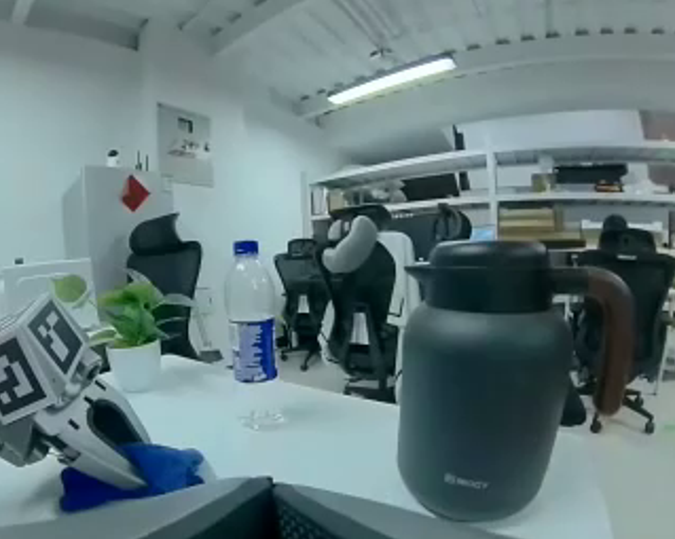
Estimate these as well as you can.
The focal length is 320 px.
Do you have the cloth in sight? Return a boolean. True
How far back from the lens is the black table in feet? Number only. No black table in this image
What distance is the spot at pixel (22,157) from the camera at in feet? Number only. 4.4
